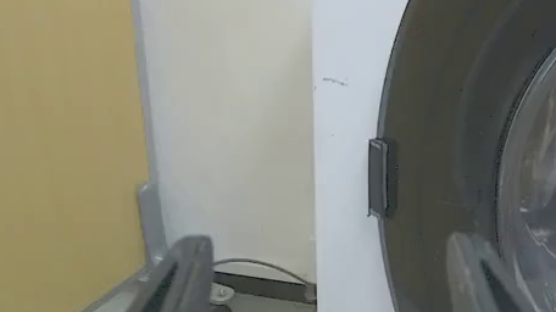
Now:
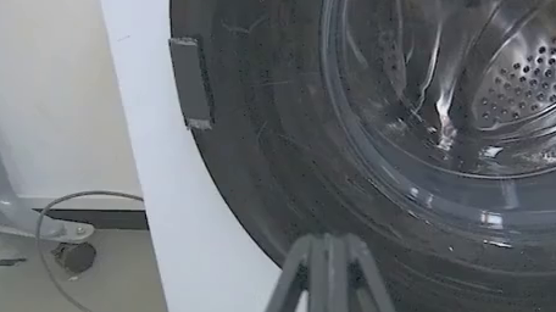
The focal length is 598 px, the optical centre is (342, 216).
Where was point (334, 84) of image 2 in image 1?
[506, 191]
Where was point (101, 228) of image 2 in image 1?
[240, 293]
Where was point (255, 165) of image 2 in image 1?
[426, 259]
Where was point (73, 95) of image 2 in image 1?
[232, 169]
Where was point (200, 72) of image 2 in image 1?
[390, 172]
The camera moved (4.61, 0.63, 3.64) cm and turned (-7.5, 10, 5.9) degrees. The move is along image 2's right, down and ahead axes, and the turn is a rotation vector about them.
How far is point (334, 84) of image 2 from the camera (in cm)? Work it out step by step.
Match in image 1: (506, 191)
Lens distortion: small
Corrected for the turn = (506, 191) rotated by (7.5, -10, -5.9) degrees = (392, 102)
Shift in x = 392 - 334 = 58 px
Pixels from centre = 392 - 342 = 50 px
Depth = (focal length * move right - pixels from centre * move ahead) / shift = (598 * 4.61 - 50 * 3.64) / 58 = (2756.78 - 182) / 58 = 2574.78 / 58 = 44.4 cm
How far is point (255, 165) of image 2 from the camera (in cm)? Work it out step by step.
Match in image 1: (426, 259)
Lens distortion: small
Corrected for the turn = (426, 259) rotated by (7.5, -10, -5.9) degrees = (321, 177)
Shift in x = 321 - 255 = 66 px
Pixels from centre = 321 - 342 = -21 px
Depth = (focal length * move right - pixels from centre * move ahead) / shift = (598 * 4.61 - (-21) * 3.64) / 66 = (2756.78 - (-76.44)) / 66 = 2833.22 / 66 = 42.9 cm
